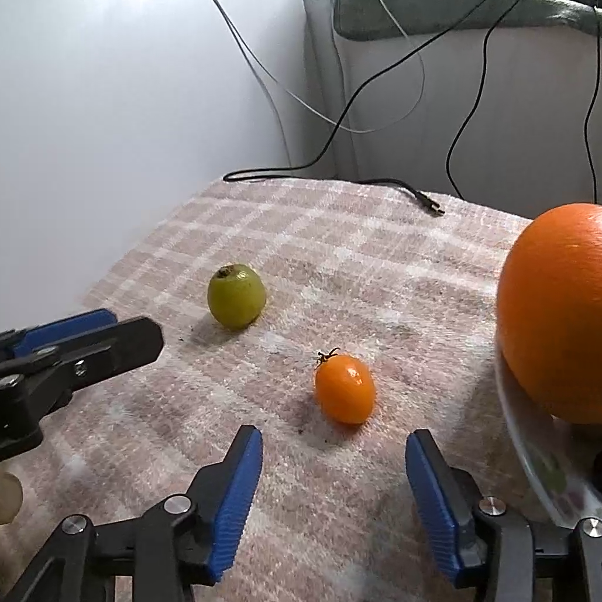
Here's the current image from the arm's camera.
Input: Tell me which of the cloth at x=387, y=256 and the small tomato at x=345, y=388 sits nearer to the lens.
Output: the small tomato
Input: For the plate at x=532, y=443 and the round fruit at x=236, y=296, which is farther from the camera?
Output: the round fruit
